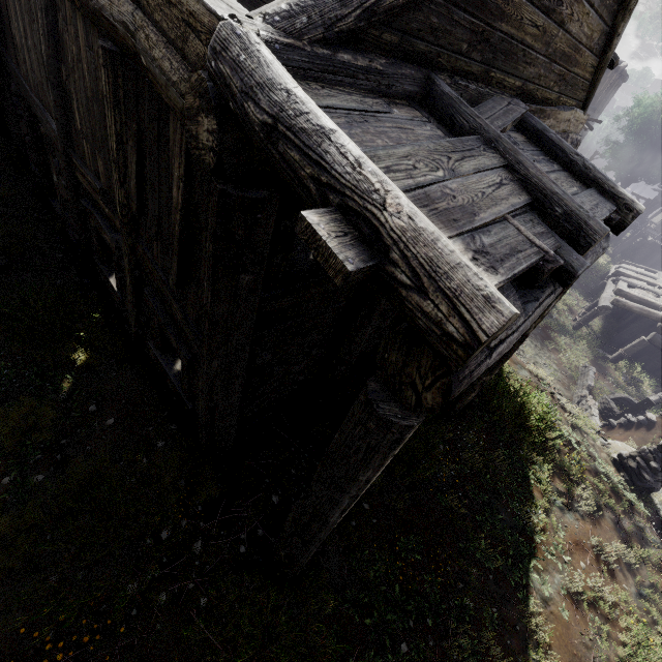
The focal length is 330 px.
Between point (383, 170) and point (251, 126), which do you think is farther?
point (383, 170)

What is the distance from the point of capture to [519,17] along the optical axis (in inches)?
144

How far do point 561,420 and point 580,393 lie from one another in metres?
6.51

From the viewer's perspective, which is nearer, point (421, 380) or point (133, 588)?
point (421, 380)

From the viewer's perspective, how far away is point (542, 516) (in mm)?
6160

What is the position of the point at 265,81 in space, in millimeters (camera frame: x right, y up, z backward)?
(-381, 1450, -1921)

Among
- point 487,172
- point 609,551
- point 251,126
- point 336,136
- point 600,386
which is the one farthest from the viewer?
point 600,386

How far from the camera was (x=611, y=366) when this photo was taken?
16531 millimetres

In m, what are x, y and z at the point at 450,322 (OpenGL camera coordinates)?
(0.56, 0.04, -1.56)

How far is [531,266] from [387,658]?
5208 mm

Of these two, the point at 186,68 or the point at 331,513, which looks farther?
the point at 331,513

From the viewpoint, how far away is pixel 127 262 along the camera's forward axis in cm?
500

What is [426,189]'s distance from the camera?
2236 millimetres

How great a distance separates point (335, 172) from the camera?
177cm

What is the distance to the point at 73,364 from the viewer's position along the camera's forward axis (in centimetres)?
582

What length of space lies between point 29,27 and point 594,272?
3206 centimetres

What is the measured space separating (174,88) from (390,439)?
307 cm

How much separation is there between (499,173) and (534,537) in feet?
20.9

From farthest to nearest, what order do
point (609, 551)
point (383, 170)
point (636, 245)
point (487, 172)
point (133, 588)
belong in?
point (636, 245)
point (609, 551)
point (133, 588)
point (487, 172)
point (383, 170)

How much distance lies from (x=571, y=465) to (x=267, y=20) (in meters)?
9.33

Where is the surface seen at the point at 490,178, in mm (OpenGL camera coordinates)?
(1338, 1277, -2771)

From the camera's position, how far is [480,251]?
213cm

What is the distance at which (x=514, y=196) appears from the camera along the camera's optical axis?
9.29 ft
